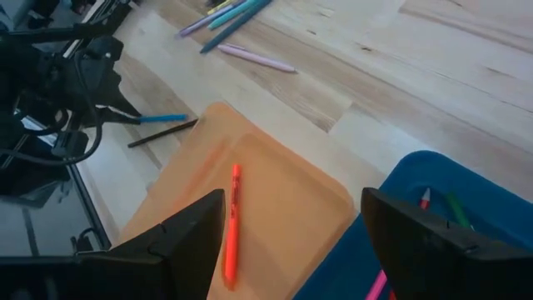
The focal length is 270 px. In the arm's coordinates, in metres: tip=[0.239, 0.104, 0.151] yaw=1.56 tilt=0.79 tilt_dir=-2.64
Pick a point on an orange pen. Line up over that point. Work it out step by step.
Orange pen: at (231, 221)
Where the gripper would land: (358, 220)
Gap right in the image ≈ -0.137 m
Gap up in the image ≈ 0.004 m
Image right, in the arm's axes = (cos(yaw), sin(yaw)) = (cos(1.56), sin(1.56)) = (0.011, 1.000)
Image up, in the arm's axes = (-sin(yaw), cos(yaw)) = (-1.000, 0.011)
Move = gap right × image right + gap up × image up = -0.137 × (0.011, 1.000) + 0.004 × (-1.000, 0.011) = (-0.006, -0.137) m
Goal = tip + move = (0.239, 0.104) + (-0.006, -0.137) = (0.233, -0.033) m
Length of the move = √((-0.006)² + (-0.137)²) = 0.137 m
Already lined up (within 0.02 m)? 0.137 ≥ 0.02, so no
